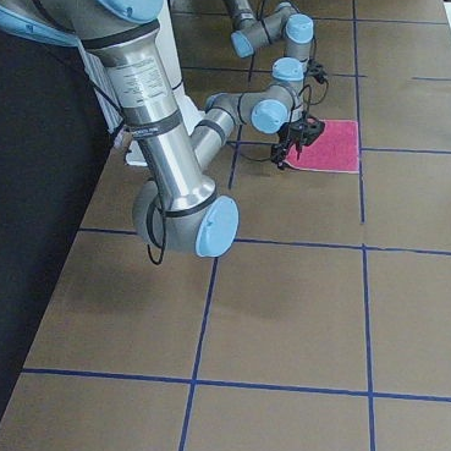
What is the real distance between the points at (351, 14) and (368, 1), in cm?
13.1
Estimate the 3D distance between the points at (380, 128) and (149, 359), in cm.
104.1
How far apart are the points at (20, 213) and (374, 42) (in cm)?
147.2
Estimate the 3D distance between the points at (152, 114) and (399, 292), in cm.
74.6
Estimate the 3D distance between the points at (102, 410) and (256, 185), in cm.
74.6
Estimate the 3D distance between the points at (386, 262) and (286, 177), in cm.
41.2
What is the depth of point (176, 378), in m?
1.02
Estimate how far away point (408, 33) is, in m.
1.87
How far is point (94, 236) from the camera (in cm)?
125.5
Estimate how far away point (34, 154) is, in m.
1.17
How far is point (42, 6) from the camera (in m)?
0.62
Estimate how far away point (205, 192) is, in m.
0.81
